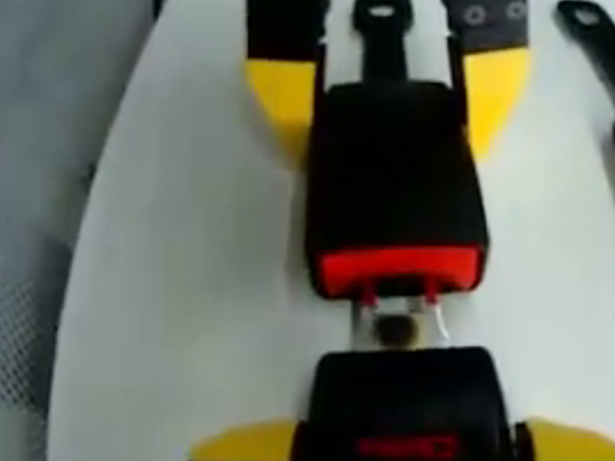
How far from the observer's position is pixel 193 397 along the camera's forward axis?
14.0 cm

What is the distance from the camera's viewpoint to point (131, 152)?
191 millimetres

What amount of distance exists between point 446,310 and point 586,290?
0.155 ft

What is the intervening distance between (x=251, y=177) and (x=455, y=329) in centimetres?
8.9

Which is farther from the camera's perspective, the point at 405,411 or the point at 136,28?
the point at 136,28

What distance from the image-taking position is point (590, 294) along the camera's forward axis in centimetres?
13.5

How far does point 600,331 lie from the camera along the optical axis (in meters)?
0.129

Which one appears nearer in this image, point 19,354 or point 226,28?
point 19,354

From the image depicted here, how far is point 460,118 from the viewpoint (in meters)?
0.146

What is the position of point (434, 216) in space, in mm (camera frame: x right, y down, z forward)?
(33, -4, 125)

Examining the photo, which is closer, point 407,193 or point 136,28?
point 407,193

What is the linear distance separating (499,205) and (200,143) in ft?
0.376

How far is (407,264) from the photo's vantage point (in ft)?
0.418

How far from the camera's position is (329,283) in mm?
135

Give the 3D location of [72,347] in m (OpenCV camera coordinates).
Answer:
(-0.084, 0.041, 0.153)

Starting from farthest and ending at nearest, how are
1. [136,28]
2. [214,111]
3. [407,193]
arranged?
[136,28] → [214,111] → [407,193]

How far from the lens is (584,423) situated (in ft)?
0.384

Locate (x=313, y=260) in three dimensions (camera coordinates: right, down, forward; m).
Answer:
(0.001, 0.008, 0.131)

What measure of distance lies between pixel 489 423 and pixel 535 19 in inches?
7.46

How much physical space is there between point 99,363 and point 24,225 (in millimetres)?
74

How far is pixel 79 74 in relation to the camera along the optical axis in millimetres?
218

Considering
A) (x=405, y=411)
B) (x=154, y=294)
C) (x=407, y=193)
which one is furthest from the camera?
(x=154, y=294)

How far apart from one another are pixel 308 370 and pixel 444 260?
5.1 centimetres
